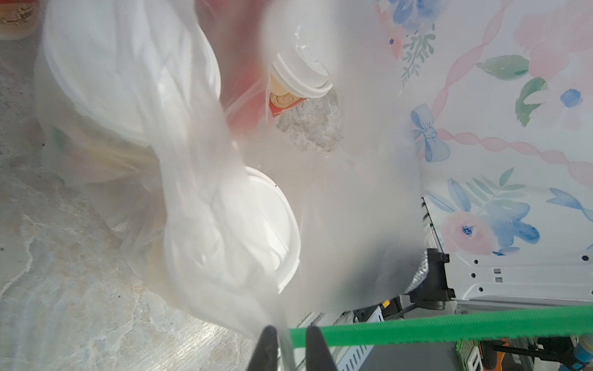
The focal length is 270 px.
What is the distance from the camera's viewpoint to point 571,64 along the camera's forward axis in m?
0.490

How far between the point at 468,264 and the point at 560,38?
0.435 m

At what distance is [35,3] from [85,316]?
0.259 m

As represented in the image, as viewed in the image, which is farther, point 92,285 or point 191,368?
point 191,368

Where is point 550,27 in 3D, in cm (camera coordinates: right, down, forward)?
(46.7, -27.3, 49.5)

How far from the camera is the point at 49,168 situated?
0.804 ft

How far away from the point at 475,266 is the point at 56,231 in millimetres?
500

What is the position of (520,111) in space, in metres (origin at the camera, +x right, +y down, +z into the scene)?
(0.462, -0.144, 0.557)

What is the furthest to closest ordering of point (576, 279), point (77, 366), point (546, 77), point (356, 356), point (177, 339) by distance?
point (546, 77) > point (356, 356) > point (576, 279) > point (177, 339) > point (77, 366)

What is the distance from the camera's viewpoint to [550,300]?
326 millimetres

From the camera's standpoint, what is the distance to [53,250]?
23.6cm

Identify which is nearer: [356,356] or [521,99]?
[356,356]

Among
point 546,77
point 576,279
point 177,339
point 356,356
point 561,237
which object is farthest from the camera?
point 561,237

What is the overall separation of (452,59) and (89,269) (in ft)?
2.416

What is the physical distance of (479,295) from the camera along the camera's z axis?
14.85 inches

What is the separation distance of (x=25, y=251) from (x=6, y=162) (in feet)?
0.237

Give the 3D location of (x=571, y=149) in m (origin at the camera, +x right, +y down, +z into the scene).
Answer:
(0.534, -0.066, 0.524)

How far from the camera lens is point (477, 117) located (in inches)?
24.00

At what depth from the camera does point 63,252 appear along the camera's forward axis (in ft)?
0.788

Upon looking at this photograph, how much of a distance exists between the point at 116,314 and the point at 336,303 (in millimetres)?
305

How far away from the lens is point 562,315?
9.0 centimetres

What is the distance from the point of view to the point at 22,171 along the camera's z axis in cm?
23.3
